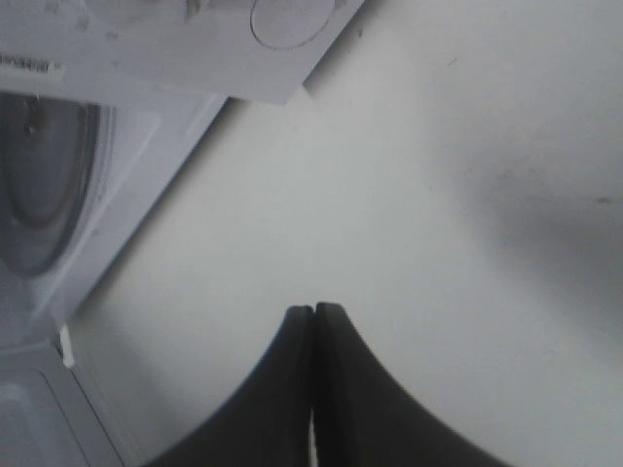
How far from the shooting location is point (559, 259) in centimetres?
16.0

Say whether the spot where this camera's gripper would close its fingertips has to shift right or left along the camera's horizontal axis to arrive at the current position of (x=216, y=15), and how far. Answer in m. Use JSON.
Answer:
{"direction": "left", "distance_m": 0.032}

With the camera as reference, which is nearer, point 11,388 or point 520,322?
point 520,322

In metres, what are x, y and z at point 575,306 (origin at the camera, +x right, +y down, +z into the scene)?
(0.084, 0.029, 0.157)

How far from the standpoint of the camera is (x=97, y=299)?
40.1 cm

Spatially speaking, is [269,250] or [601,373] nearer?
[601,373]

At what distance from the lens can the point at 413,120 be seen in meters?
0.198

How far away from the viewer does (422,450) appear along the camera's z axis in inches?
2.44

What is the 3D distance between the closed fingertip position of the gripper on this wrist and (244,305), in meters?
0.157

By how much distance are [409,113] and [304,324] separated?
0.123 m

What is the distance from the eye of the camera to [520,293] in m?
0.169

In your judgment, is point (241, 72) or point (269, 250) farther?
point (269, 250)

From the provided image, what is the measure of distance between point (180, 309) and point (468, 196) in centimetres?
20.9

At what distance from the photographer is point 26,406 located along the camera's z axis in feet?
1.243

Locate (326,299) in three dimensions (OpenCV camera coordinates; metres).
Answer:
(0.007, 0.040, 0.230)

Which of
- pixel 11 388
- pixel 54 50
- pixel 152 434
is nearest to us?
pixel 54 50

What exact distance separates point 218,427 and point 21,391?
15.75 inches

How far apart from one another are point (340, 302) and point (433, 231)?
0.059 meters

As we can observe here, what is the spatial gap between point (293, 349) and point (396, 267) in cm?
11.7

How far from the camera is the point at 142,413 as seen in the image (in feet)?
1.151

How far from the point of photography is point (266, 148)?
260mm

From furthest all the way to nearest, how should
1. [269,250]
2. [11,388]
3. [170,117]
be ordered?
[11,388]
[269,250]
[170,117]

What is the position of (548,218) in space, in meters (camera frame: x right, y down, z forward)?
(0.079, 0.001, 0.162)

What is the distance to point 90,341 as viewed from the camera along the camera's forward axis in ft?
1.346

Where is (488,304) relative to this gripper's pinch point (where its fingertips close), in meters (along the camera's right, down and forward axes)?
(0.064, 0.001, 0.056)

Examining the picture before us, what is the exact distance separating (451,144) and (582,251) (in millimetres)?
59

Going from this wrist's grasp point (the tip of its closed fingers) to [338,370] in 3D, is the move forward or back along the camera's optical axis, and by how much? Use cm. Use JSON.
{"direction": "back", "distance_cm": 3.4}
